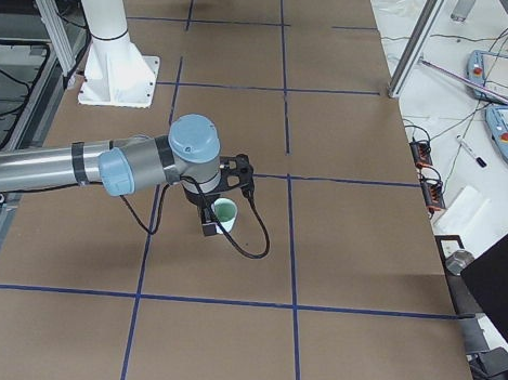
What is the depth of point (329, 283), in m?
1.04
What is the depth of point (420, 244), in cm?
110.8
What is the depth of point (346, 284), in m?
1.04
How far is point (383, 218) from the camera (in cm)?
115.7
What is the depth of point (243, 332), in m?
0.97
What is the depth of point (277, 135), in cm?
134.1
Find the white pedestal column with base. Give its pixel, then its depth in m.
(118, 74), 1.383 m
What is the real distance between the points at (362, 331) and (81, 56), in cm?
122.9
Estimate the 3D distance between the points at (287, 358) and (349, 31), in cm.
134.0
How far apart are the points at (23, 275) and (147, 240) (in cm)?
33.5
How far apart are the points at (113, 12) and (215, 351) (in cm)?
100.0
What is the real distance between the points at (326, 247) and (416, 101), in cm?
85.5
